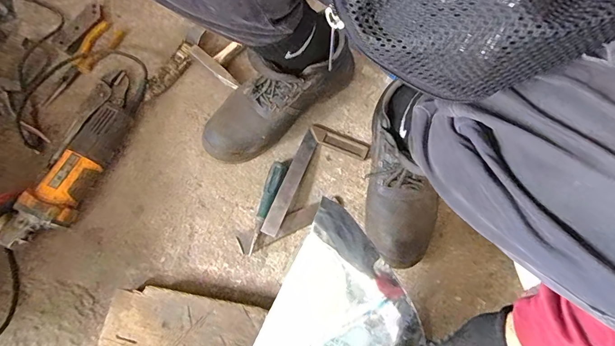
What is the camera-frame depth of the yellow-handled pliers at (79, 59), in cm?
66.6
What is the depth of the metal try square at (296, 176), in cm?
59.8
